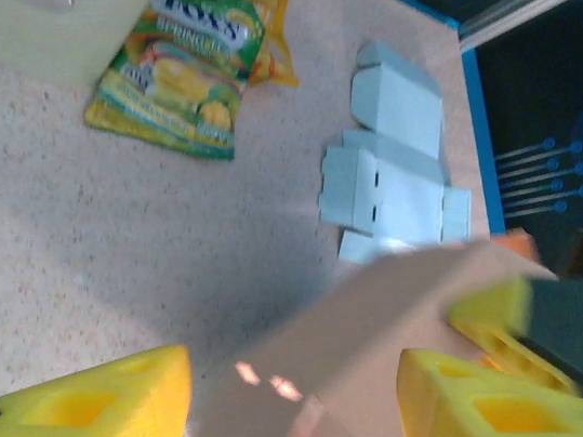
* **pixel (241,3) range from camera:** 43cm.
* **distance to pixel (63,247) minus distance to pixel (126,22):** 5cm.
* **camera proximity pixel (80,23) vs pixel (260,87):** Pixel (80,23).
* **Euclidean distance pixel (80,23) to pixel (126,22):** 3cm.
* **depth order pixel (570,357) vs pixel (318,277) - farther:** Pixel (318,277).
